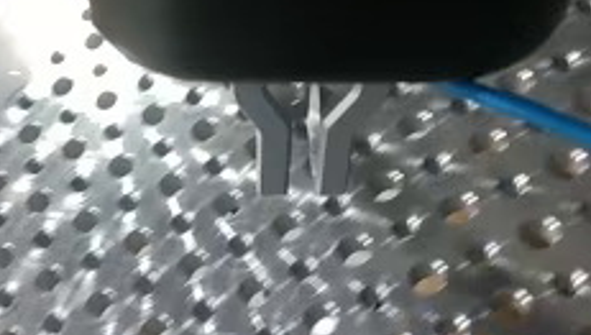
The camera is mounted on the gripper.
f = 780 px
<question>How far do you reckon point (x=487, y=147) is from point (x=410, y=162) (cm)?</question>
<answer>roughly 2.0 centimeters</answer>
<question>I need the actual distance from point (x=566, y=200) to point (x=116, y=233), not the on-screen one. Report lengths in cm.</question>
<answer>12.3 centimeters or so.</answer>
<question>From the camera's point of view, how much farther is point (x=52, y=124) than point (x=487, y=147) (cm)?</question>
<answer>About 4.4 centimeters.</answer>
